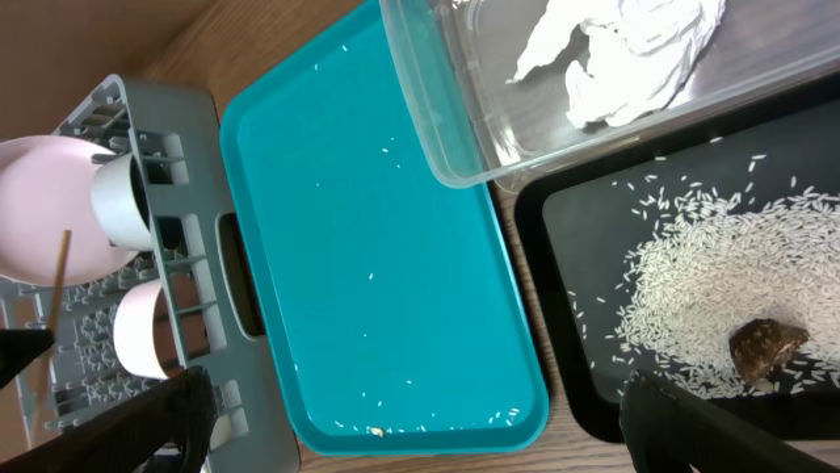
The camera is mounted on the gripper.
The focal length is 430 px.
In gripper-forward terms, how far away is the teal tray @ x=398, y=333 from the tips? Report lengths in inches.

10.4 inches

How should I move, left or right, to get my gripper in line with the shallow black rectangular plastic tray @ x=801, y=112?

Right

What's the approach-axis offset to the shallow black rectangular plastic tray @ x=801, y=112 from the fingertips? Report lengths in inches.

7.4 inches

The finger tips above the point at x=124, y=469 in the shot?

Yes

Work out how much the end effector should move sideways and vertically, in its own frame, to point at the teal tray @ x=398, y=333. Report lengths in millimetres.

19 millimetres left, then 186 millimetres down

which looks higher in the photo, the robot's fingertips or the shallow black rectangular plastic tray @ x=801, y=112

The shallow black rectangular plastic tray @ x=801, y=112

